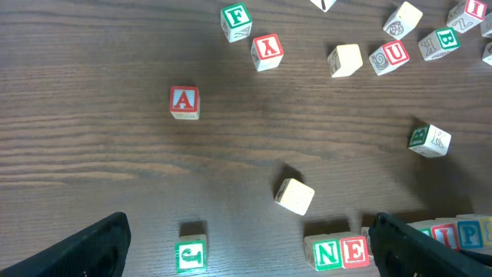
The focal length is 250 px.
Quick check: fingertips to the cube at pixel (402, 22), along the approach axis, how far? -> Approx. 299 millimeters.
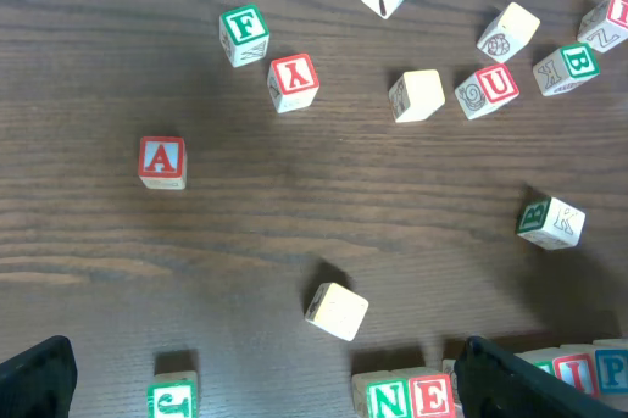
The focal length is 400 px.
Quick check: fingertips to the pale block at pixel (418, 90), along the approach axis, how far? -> Approx. 251 millimeters.
